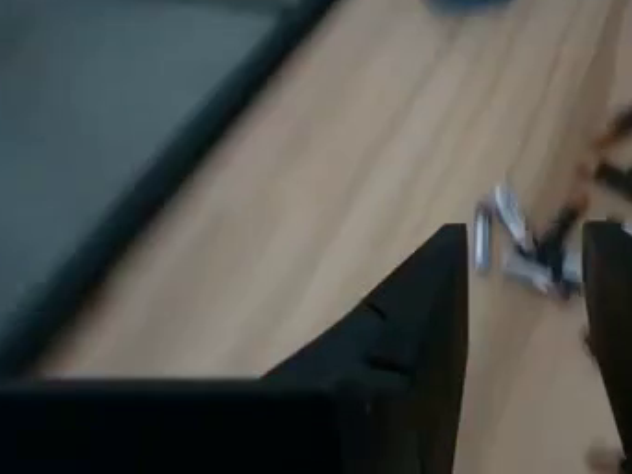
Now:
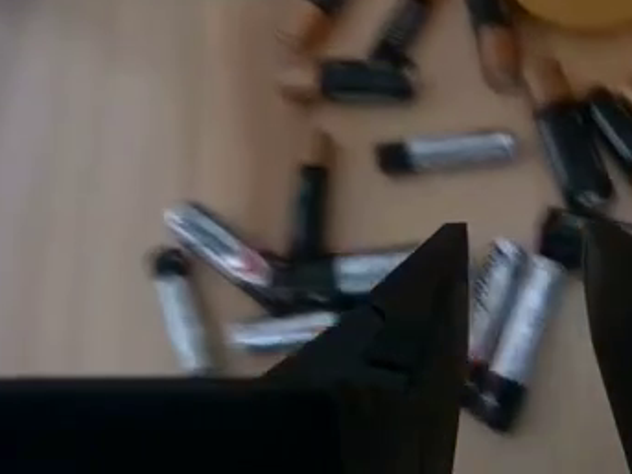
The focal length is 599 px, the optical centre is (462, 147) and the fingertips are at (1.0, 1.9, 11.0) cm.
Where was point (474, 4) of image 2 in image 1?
out of view
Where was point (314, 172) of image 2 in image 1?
[570, 212]
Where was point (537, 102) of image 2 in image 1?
out of view
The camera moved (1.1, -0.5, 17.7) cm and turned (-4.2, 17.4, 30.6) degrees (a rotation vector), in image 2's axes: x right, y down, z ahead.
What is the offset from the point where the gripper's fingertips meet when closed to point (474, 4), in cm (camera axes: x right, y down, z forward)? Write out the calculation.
Same point in image 1: out of view, so can't triangulate
Depth by eye ≈ 20.2 cm
Right of the camera = (x - centre x) × depth / focal length = (474 - 462) × 20.2 / 599 = 0.4 cm
Down from the camera = (y - centre y) × depth / focal length = (4 - 147) × 20.2 / 599 = -4.8 cm
From the fingertips = (right, down, depth) - fingertips = (0.4, -4.8, 20.2) - (1.0, 1.9, 11.0) = (-0.6, -6.7, 9.2) cm
Would closing now pinch that exact spot? no
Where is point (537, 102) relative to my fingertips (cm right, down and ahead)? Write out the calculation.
Same point in image 1: out of view, so can't triangulate
Depth by eye ≈ 17.9 cm
Right of the camera = (x - centre x) × depth / focal length = (537 - 462) × 17.9 / 599 = 2.2 cm
Down from the camera = (y - centre y) × depth / focal length = (102 - 147) × 17.9 / 599 = -1.3 cm
From the fingertips = (right, down, depth) - fingertips = (2.2, -1.3, 17.9) - (1.0, 1.9, 11.0) = (1.2, -3.2, 6.9) cm
Would closing now pinch that exact spot? no
